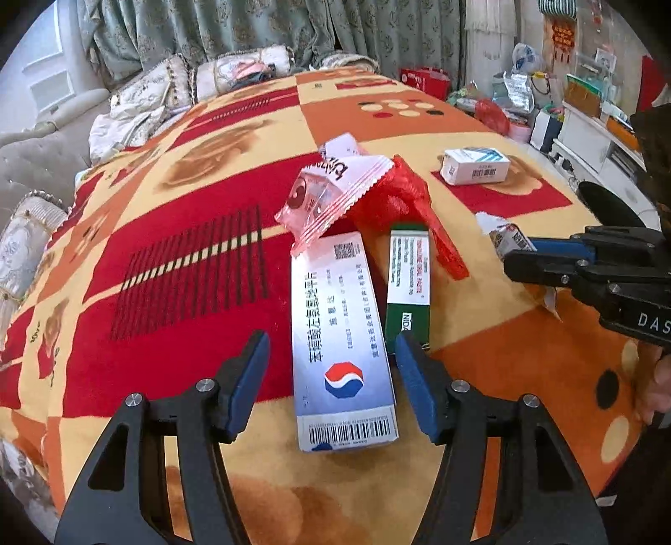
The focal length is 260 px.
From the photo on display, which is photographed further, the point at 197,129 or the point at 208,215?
the point at 197,129

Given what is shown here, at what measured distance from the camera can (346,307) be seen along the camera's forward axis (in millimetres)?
136

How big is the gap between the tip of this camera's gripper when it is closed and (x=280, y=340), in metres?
0.04

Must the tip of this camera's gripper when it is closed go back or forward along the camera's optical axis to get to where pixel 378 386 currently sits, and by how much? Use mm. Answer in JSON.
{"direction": "back", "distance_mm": 21}

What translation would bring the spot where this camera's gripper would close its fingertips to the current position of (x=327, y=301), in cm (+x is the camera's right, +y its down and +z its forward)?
(-0.2, -2.0, 0.9)

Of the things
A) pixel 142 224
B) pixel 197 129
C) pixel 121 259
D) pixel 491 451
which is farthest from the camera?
pixel 197 129

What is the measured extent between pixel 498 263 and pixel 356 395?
141 mm

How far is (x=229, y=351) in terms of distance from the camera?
5.81 inches

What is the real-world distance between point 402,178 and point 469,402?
0.13 m

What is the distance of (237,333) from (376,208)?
12.0 cm

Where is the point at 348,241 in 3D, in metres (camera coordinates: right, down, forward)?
(0.010, -0.021, 0.162)

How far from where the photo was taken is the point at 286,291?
17.1 cm

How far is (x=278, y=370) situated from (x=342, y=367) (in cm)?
4.2

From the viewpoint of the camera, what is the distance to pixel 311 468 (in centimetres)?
10.3

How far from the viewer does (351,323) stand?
13.1cm

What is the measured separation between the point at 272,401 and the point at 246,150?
0.33 meters

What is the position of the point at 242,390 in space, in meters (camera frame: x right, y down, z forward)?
(-0.031, 0.040, 0.079)

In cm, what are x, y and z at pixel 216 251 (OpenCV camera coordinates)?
(-9.8, -1.9, 20.5)

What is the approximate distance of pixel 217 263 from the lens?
0.20 meters

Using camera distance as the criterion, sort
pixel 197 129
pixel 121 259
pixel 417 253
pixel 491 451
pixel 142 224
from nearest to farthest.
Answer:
pixel 491 451, pixel 417 253, pixel 121 259, pixel 142 224, pixel 197 129

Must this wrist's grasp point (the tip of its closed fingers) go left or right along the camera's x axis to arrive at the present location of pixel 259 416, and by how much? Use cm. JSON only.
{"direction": "left", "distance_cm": 3.9}

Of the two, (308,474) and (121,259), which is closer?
(308,474)

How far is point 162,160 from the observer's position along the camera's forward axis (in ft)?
1.31

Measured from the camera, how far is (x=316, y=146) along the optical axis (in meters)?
0.30

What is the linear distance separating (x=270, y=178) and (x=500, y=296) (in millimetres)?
246

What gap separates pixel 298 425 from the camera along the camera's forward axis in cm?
10.2

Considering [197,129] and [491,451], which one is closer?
[491,451]
